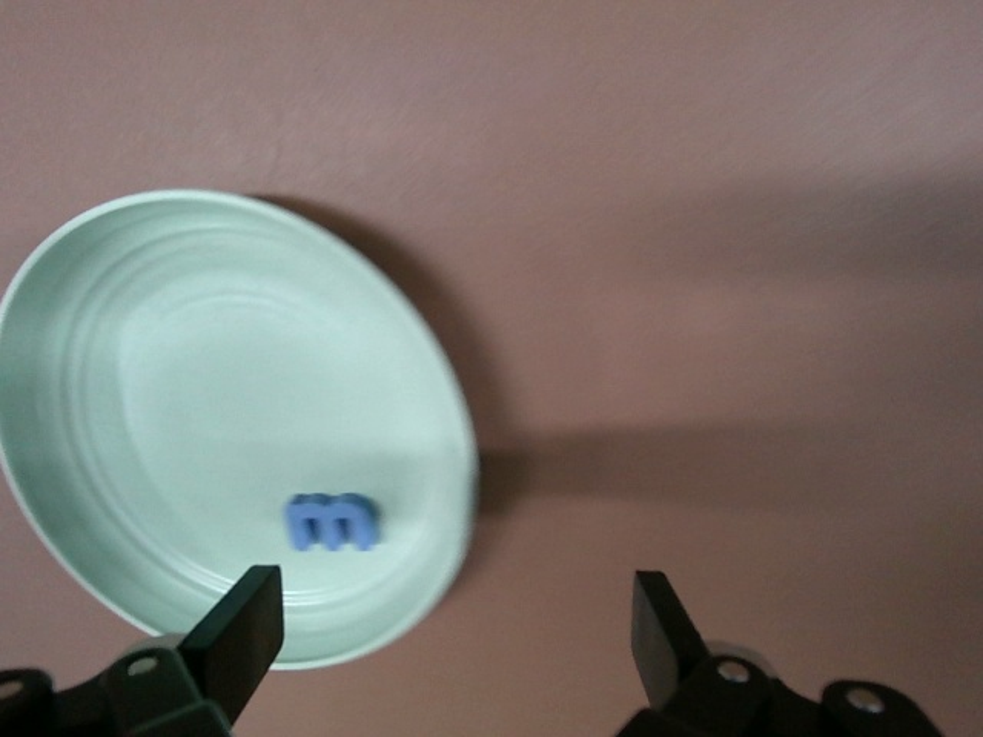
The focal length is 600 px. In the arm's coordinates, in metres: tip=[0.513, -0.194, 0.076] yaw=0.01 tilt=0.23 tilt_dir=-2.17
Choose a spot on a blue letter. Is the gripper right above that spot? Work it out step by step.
Blue letter: pixel (332, 522)
Where the gripper would land: (497, 472)
Offset right in the image ≈ -0.068 m
Offset up in the image ≈ -0.020 m
Image right, in the arm's axes = (cos(yaw), sin(yaw)) = (cos(0.01), sin(0.01)) = (1.000, 0.010)
Image up, in the arm's axes = (-sin(yaw), cos(yaw)) = (-0.010, 1.000)
Move = offset right · image right + offset up · image up = -0.068 · (1.000, 0.010) + (-0.020) · (-0.010, 1.000) = (-0.068, -0.021) m
New position = tip + move = (0.513, -0.194) + (-0.068, -0.021) = (0.445, -0.215) m
Length of the move = √((-0.068)² + (-0.021)²) = 0.071 m
Lined up (within 0.02 m)? 0.071 ≥ 0.02, so no
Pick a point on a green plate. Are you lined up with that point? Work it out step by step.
Green plate: pixel (154, 386)
Where the gripper would land: (497, 472)
Offset right in the image ≈ -0.146 m
Offset up in the image ≈ 0.034 m
Image right, in the arm's axes = (cos(yaw), sin(yaw)) = (cos(0.01), sin(0.01)) = (1.000, 0.010)
Image up, in the arm's axes = (-sin(yaw), cos(yaw)) = (-0.010, 1.000)
Move = offset right · image right + offset up · image up = -0.146 · (1.000, 0.010) + 0.034 · (-0.010, 1.000) = (-0.146, 0.033) m
New position = tip + move = (0.513, -0.194) + (-0.146, 0.033) = (0.367, -0.161) m
Length of the move = √((-0.146)² + 0.033²) = 0.150 m
Lined up (within 0.02 m)? 0.150 ≥ 0.02, so no
